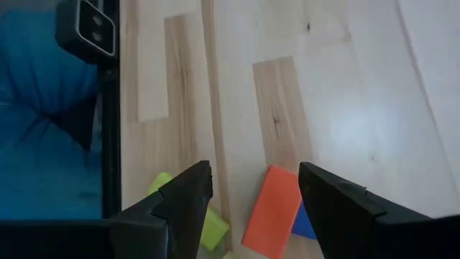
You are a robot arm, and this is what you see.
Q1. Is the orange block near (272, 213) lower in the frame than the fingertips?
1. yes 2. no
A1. 1

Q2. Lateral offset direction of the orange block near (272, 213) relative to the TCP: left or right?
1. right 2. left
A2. 1

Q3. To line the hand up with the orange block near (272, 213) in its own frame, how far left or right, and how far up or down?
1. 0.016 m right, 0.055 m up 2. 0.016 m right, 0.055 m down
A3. 2

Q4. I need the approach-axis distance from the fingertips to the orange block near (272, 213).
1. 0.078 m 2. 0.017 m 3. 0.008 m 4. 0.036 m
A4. 4

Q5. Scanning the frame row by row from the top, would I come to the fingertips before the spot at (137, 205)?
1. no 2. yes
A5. 2

